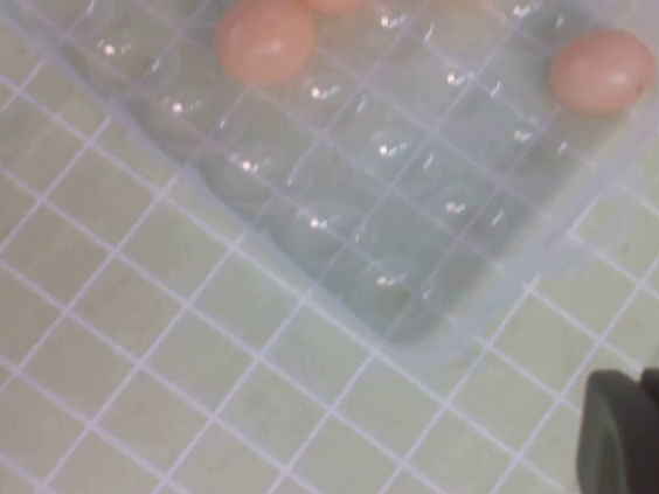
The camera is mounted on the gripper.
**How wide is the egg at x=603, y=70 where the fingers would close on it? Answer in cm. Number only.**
5.1

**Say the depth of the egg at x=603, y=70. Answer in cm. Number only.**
35.9

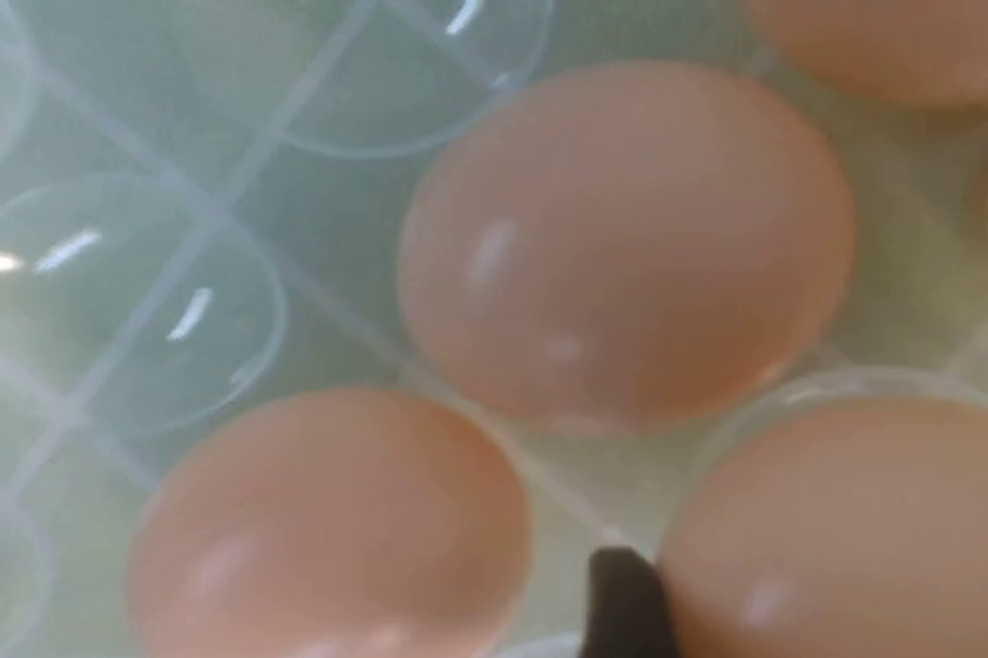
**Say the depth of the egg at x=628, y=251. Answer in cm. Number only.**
11.3

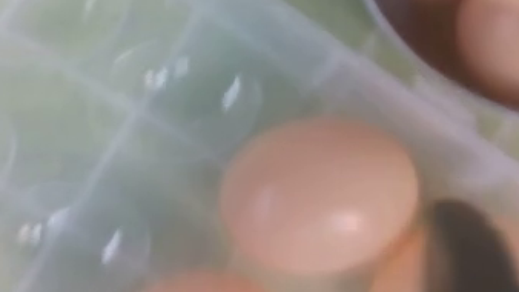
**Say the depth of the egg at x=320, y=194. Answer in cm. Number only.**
23.0

